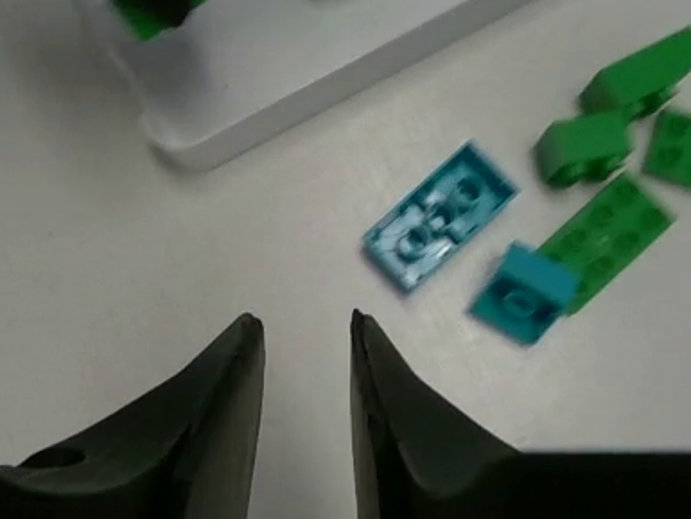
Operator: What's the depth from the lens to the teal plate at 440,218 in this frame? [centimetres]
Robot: Estimated at 31.3 cm.
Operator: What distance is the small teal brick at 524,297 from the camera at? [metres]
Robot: Looks like 0.291 m.
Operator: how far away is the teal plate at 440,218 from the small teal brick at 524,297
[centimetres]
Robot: 5.1 cm
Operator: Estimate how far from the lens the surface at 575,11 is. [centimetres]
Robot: Depth: 33.7 cm.
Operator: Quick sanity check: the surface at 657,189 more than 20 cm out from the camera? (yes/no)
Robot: Yes
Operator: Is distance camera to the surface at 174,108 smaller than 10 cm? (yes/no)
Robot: No
